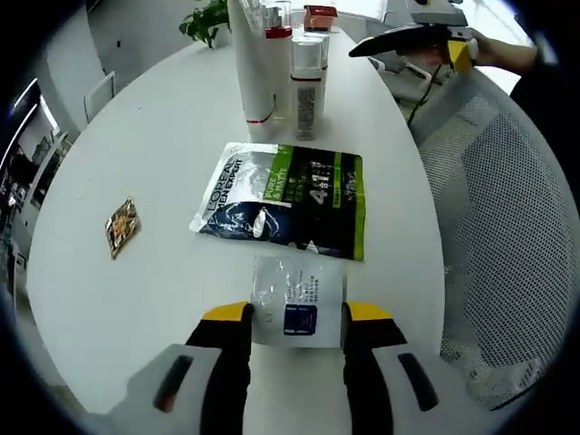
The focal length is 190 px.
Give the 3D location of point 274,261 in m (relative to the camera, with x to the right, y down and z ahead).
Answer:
(-0.014, 0.031, 0.131)

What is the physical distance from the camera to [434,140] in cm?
21.0

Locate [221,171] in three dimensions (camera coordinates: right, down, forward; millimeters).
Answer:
(-80, -50, 195)

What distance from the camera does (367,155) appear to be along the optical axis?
0.210 m

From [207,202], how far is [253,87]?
123 mm

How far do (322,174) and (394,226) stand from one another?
89mm

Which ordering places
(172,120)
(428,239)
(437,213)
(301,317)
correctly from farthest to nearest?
1. (172,120)
2. (437,213)
3. (428,239)
4. (301,317)

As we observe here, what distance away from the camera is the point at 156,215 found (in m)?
0.174

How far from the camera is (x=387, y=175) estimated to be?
0.645ft

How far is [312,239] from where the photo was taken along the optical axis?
0.524 ft

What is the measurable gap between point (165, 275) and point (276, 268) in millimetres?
113

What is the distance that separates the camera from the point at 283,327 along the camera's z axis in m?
0.110

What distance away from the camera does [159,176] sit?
200 millimetres

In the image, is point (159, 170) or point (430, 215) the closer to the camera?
point (430, 215)

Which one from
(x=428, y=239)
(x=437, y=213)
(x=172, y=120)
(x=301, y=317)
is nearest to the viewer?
(x=301, y=317)

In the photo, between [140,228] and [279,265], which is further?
[140,228]

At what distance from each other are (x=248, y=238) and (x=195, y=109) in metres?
0.278

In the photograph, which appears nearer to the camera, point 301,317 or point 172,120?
point 301,317

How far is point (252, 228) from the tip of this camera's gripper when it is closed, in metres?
0.065

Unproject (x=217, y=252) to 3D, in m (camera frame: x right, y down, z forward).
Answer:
(-0.068, 0.031, 0.157)

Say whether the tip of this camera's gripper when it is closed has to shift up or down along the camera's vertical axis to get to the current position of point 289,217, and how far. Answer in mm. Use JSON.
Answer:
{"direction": "up", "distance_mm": 50}

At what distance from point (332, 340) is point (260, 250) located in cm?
9.2

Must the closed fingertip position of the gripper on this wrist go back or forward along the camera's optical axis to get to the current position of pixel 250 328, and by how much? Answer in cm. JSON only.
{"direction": "back", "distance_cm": 2.9}

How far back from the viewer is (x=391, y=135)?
0.758 ft

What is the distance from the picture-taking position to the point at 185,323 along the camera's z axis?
0.417 feet

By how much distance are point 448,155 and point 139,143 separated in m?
0.486

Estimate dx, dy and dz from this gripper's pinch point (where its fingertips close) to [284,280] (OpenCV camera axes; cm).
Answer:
(-0.5, -0.8, 0.0)
